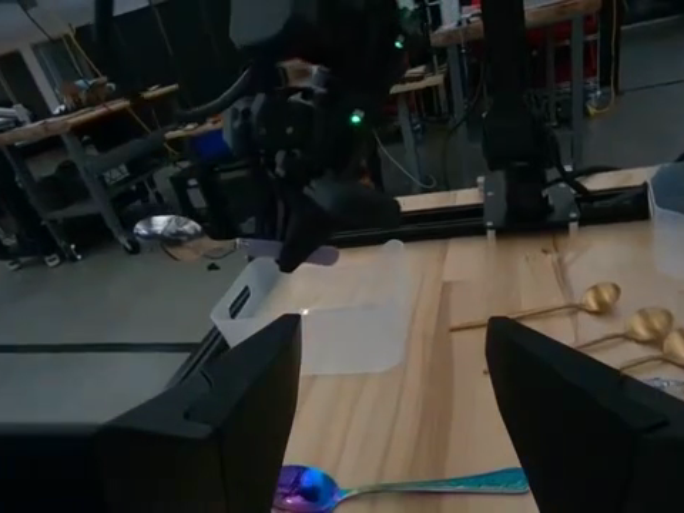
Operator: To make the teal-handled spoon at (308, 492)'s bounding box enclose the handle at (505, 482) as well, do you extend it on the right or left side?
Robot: right
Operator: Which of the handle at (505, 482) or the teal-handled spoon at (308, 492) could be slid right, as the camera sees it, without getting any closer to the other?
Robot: the handle
